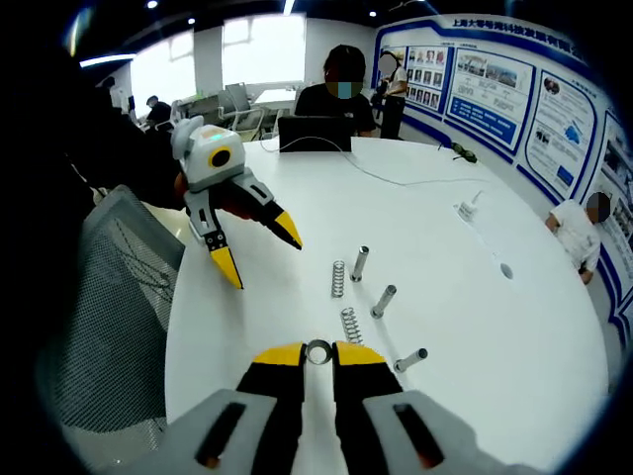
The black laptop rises 9.9cm from the table.
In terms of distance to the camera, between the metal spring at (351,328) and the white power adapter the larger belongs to the white power adapter.
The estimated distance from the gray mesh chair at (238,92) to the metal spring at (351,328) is 261.0cm.
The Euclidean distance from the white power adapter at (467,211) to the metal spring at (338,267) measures 33.8cm.
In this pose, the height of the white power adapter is 3.9cm.
